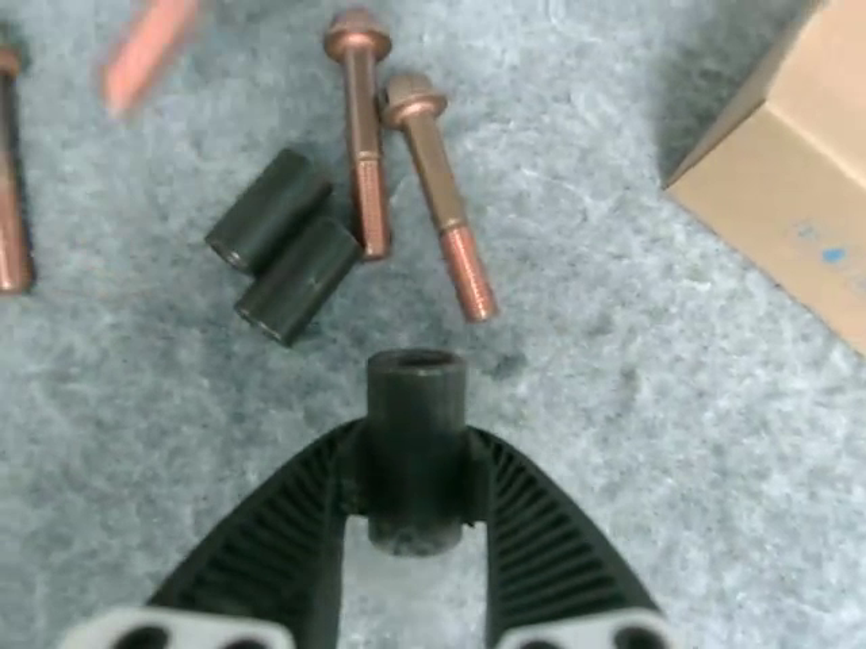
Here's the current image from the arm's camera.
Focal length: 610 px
Prompt: What would you say the width of the spare sleeve @ (267, 208) is (inches)?
Response: 0.7 inches

Prompt: How do the loose bolt @ (359, 129) and the black sleeve @ (416, 392) compare, which is closer to the camera?
1: the black sleeve 2: the loose bolt
Response: 1

Prompt: How much does the spare sleeve @ (267, 208) measure along its longest side?
1: 2.4 inches 2: 4.1 inches 3: 1.4 inches 4: 7.0 inches
Response: 3

